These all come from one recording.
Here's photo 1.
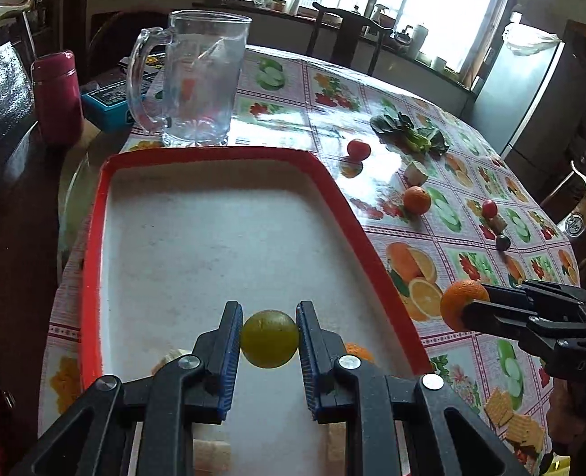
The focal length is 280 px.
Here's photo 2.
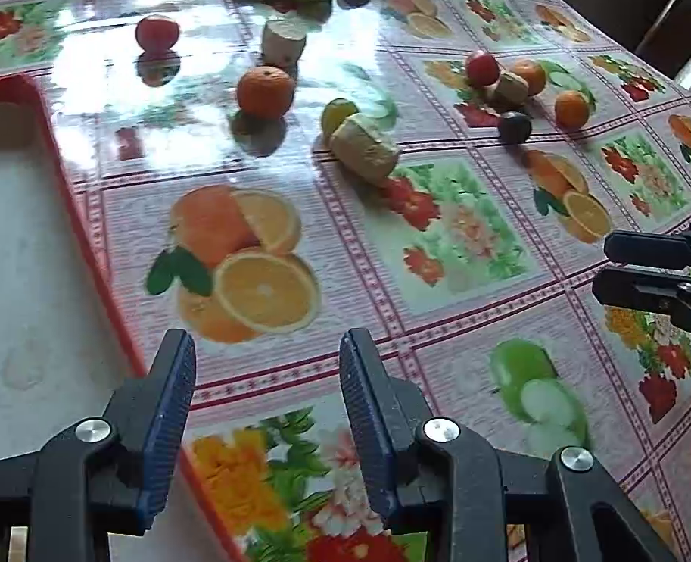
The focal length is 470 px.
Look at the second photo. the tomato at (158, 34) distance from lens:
0.274m
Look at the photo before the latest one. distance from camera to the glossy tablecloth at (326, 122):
0.407m
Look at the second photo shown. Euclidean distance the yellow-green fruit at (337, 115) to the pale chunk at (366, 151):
0.034m
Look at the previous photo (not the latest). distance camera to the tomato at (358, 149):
0.350m
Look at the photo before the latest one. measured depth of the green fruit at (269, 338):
0.104m
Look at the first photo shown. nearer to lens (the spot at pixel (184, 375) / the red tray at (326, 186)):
the spot at pixel (184, 375)
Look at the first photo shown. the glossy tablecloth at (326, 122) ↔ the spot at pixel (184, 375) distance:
0.412m
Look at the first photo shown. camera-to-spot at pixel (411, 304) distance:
0.233m
